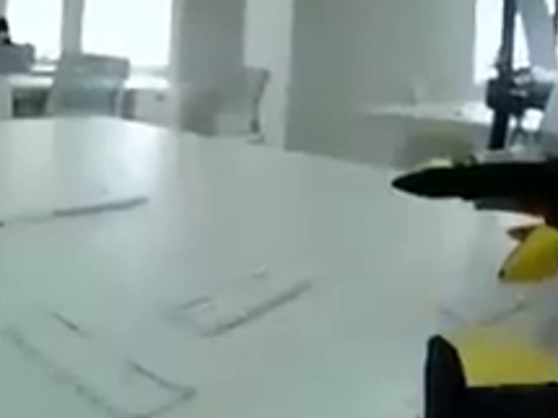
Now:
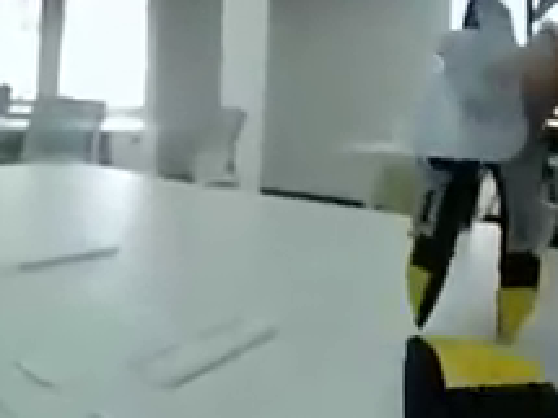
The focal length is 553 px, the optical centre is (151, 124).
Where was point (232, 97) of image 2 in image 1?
[256, 57]
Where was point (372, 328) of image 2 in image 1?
[408, 284]
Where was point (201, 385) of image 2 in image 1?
[242, 334]
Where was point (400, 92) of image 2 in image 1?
[425, 56]
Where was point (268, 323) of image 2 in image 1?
[306, 273]
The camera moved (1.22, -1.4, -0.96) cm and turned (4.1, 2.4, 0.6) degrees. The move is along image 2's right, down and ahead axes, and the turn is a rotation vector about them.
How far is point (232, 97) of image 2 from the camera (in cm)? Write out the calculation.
Same point in image 1: (256, 57)
Lens distortion: small
Corrected for the turn = (256, 57) rotated by (-4.1, -2.4, -0.6) degrees = (231, 96)
Shift in x = 231 − 232 = -1 px, too small to triangulate
Depth ≈ 484.1 cm
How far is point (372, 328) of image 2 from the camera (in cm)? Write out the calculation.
Same point in image 1: (408, 284)
Lens distortion: too large to triangulate
Depth ≈ 38.9 cm
